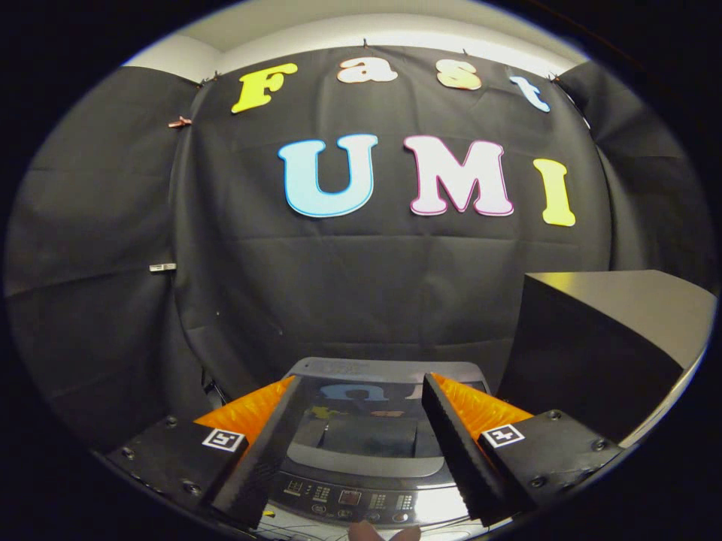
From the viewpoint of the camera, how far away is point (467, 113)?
0.66m

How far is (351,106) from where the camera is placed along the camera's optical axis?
682mm

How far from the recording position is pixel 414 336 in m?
0.75

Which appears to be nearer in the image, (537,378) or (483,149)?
(537,378)

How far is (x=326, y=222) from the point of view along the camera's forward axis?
73.2 centimetres

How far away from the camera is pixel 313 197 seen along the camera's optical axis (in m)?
0.72

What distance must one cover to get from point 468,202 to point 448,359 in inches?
23.62

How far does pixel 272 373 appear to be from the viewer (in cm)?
81.5

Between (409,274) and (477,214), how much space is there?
1.033 feet

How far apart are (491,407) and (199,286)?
954 mm

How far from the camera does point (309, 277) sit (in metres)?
0.75

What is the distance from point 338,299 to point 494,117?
96.9 centimetres

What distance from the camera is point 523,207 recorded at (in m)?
0.69

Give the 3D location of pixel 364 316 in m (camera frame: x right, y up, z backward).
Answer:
(0.010, -0.165, -0.754)

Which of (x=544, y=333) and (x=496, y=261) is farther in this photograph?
(x=496, y=261)

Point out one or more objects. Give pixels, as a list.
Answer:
- dark box [599, 338]
- washing machine [358, 481]

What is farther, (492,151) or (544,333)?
(492,151)

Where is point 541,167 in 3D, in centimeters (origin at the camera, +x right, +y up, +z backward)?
(66.6, 45.3, -65.2)
